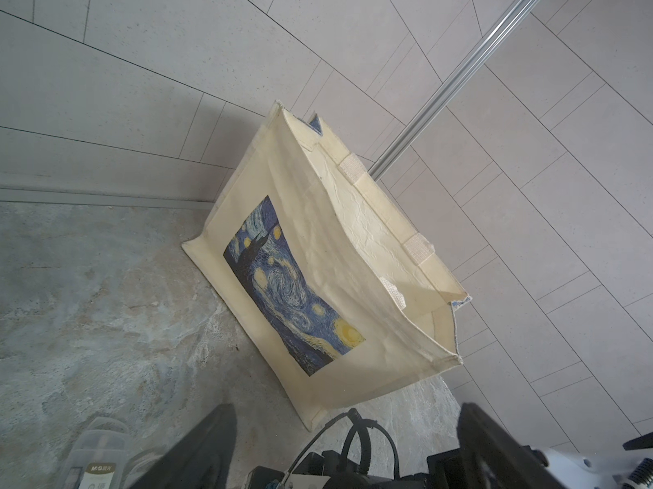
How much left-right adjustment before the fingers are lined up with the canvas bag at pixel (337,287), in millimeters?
Maybe 13 millimeters left.
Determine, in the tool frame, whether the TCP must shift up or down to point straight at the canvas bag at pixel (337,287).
It's down.
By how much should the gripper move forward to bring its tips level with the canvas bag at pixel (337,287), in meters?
Estimated 0.200 meters.
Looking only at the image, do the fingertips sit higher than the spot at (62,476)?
Yes.
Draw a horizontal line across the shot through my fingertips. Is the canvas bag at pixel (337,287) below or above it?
The canvas bag at pixel (337,287) appears above the fingertips in the shot.
